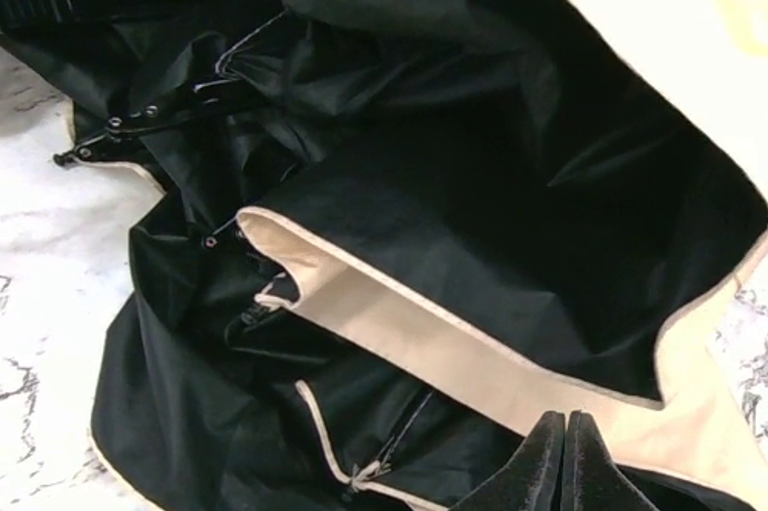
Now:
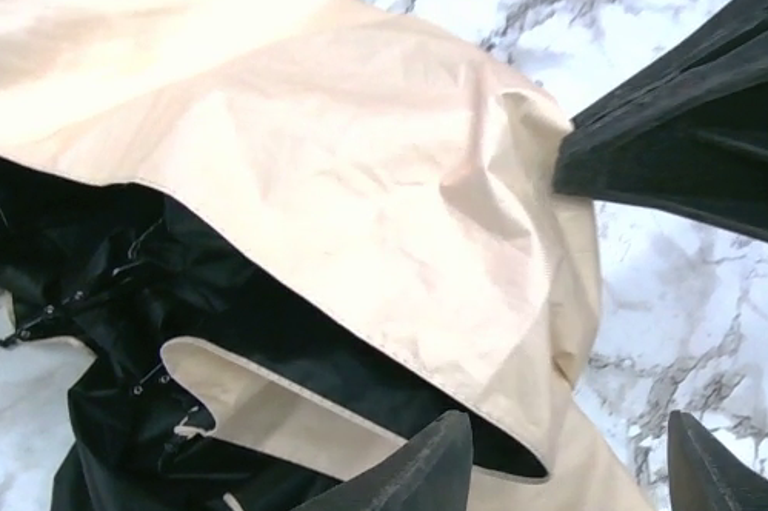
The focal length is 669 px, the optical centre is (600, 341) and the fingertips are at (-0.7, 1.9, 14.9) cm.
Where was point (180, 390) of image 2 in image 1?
[257, 252]
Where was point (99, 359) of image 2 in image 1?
[168, 196]
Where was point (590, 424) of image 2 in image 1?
[714, 364]
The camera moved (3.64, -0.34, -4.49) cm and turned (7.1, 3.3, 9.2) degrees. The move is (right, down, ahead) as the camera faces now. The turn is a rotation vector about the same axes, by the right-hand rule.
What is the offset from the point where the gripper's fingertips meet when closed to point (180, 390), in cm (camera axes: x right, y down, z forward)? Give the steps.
Same point in image 1: (257, 252)
Lens distortion: small, but the shift is too small to rely on once the turn is undone
Depth by eye ≈ 23.0 cm
Right of the camera ≈ -14.6 cm
Down from the camera ≈ 1.7 cm
Offset = (right, down, depth) − fingertips = (-14.6, 1.7, 23.0) − (-0.7, 1.9, 14.9) = (-13.9, -0.2, 8.1) cm
If I closed now, would that point be between the fingertips? no
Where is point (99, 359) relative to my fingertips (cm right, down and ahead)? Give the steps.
Same point in image 1: (168, 196)
Lens distortion: small
Without the rotation = (168, 196) rotated by (-7.1, -3.3, -9.2) degrees = (106, 352)
Disparity in x = 106 − 99 = 7 px, too small to triangulate
Depth by eye ≈ 22.3 cm
Right of the camera ≈ -17.0 cm
Down from the camera ≈ 0.6 cm
Offset = (right, down, depth) − fingertips = (-17.0, 0.6, 22.3) − (-0.7, 1.9, 14.9) = (-16.3, -1.3, 7.4) cm
If I closed now, would that point be between the fingertips? no
